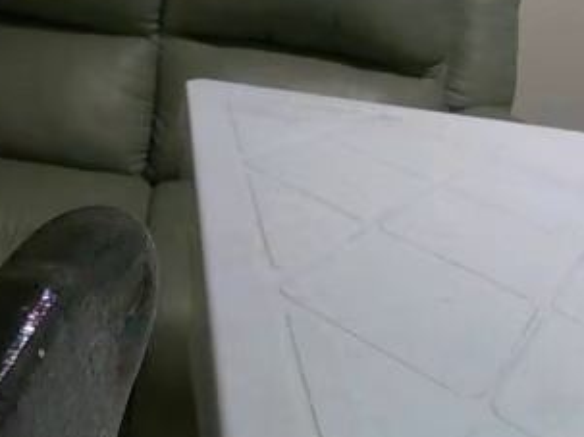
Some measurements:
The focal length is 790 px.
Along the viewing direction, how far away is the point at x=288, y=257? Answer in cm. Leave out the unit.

40.2

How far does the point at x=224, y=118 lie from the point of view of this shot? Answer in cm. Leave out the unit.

61.9

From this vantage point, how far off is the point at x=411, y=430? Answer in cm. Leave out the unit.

28.4

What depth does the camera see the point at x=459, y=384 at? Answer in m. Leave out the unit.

0.318

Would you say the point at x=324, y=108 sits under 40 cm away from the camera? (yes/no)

no

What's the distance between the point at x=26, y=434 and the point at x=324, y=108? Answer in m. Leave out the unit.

0.648

